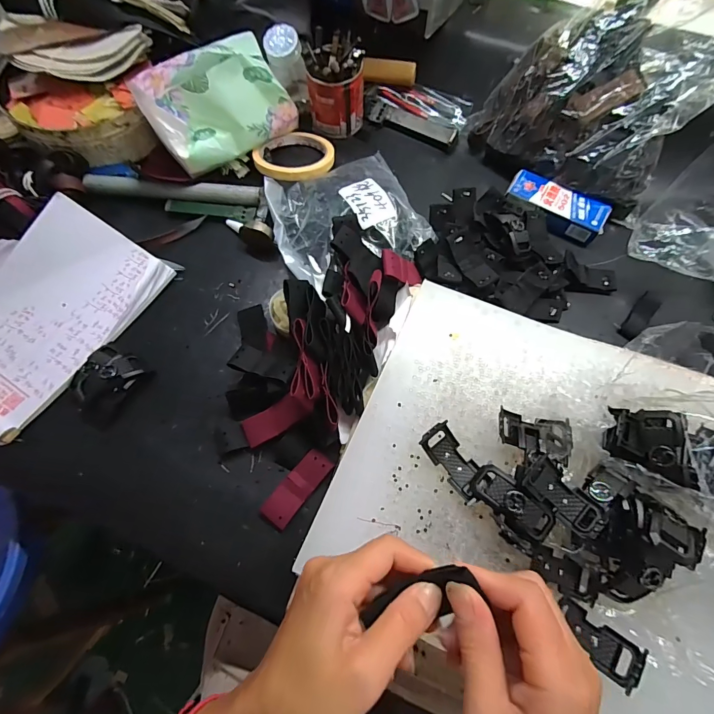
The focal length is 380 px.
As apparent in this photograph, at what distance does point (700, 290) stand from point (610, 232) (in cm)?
10.6

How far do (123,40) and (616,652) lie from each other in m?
0.713

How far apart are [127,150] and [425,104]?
361 mm

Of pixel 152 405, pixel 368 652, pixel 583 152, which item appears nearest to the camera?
pixel 368 652

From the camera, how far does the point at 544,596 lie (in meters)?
0.190

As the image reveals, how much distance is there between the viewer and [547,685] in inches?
6.64

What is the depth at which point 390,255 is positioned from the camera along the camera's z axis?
35.5 centimetres

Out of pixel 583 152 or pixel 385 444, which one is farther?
pixel 583 152

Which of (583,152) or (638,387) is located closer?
(638,387)

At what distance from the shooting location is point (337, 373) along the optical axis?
1.064ft

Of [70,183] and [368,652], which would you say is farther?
[70,183]

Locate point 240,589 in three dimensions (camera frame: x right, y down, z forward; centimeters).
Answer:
(-9.1, 18.1, 29.8)

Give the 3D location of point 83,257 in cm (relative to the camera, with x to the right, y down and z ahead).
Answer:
(-27.5, -10.0, 38.5)

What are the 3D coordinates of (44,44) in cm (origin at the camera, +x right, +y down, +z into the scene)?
(-34.1, -34.2, 41.9)

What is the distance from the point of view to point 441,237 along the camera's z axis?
1.310 ft

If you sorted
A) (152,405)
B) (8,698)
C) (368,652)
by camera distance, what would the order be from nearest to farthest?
(368,652) → (152,405) → (8,698)

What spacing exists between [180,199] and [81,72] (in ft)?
0.565

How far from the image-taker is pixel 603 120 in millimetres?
385

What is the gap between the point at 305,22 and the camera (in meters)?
0.437

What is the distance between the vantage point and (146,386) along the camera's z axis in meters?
0.360

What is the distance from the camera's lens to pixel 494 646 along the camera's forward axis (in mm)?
188

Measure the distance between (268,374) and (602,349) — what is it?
0.947ft

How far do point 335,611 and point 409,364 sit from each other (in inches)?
7.32
